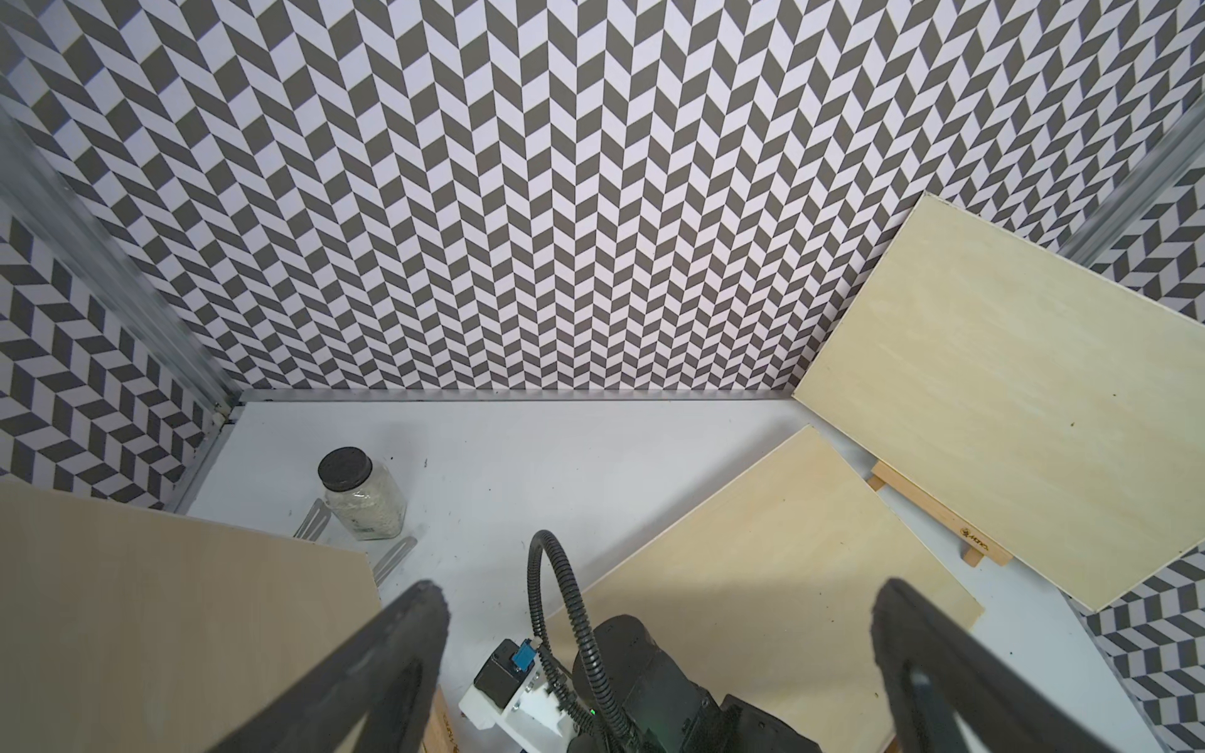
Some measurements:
Prompt: If you measured the jar with a tape, what would you get along its longest side (centimetres)? Answer in JSON.
Response: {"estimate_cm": 12.3}

Prompt: Please report the distance between the lens and the jar. Give it in centimetres. Answer in JSON.
Response: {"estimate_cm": 44.1}

